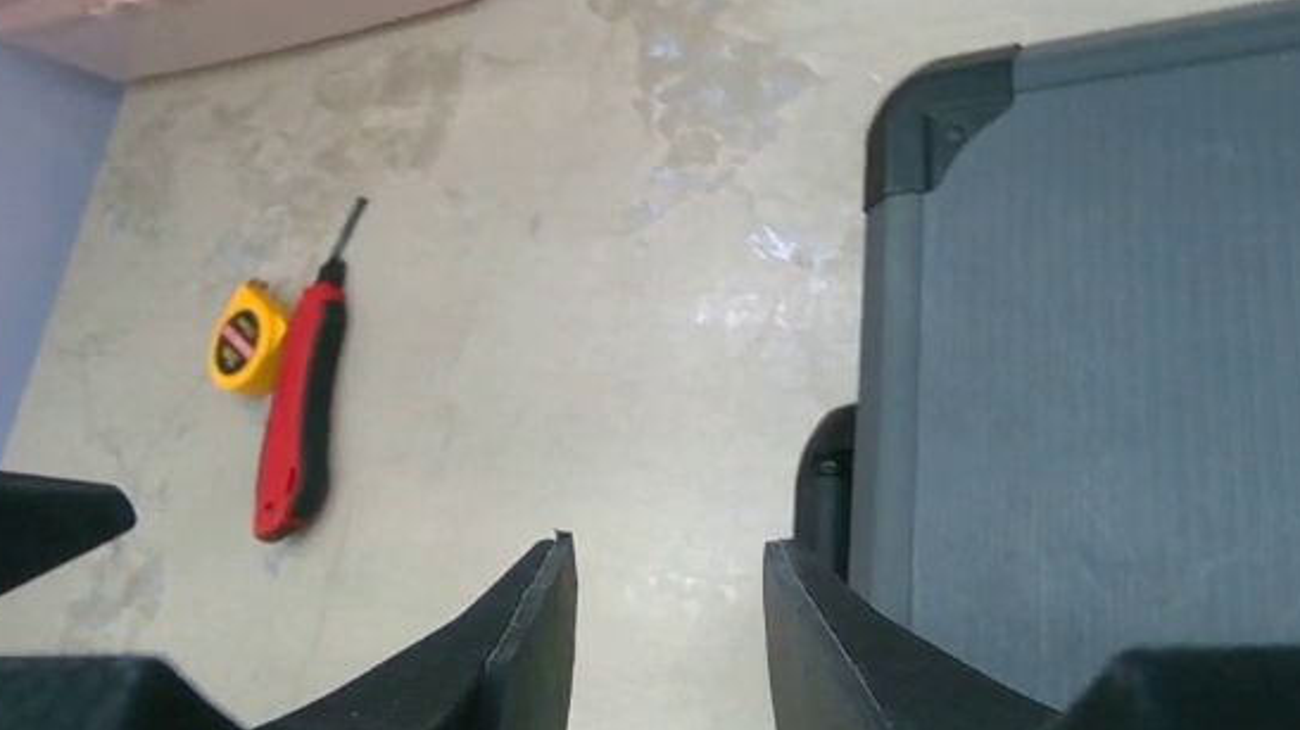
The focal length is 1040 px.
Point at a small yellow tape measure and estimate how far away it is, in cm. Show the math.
Pixel: (243, 357)
Endpoints: (237, 393), (260, 282)
Size in the image = sqrt((260 - 237)^2 + (393 - 282)^2) = 113 px
Physical size: about 6.7 cm
Depth = focal length * physical size / size in the image = 1040 * 6.7 / 113 = 61.7 cm
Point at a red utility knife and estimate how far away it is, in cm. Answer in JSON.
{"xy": [293, 483], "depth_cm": 53.8}
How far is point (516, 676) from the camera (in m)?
0.088
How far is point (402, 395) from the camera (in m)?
0.542
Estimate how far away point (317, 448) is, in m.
0.553
